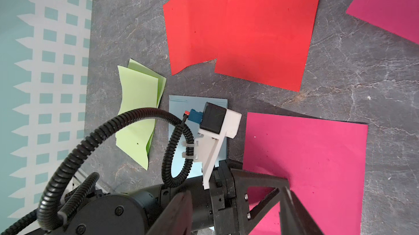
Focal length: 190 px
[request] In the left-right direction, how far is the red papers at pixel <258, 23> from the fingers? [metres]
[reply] For the red papers at pixel <258, 23>: 0.039 m to the right.
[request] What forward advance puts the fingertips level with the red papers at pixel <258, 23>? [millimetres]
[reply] The red papers at pixel <258, 23>: 254 mm.
